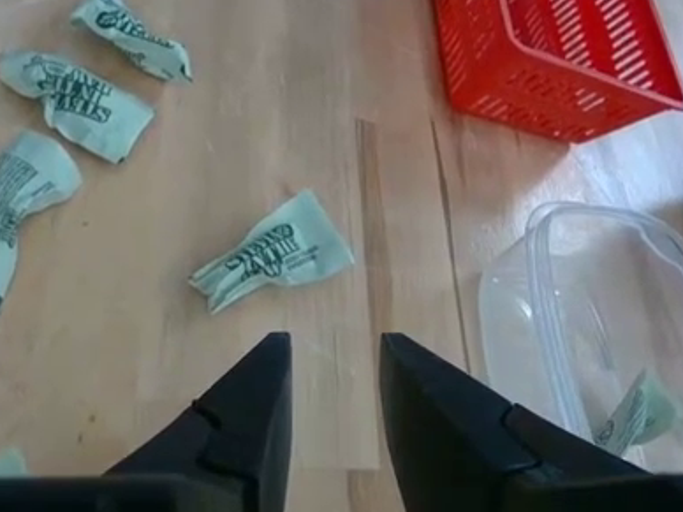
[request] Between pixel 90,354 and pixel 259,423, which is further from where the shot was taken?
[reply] Pixel 90,354 is the farther one.
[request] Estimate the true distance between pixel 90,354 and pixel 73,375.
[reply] Straight line: 8 millimetres.
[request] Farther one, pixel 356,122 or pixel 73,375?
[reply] Pixel 356,122 is further.
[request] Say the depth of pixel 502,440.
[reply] It's 68 millimetres away.
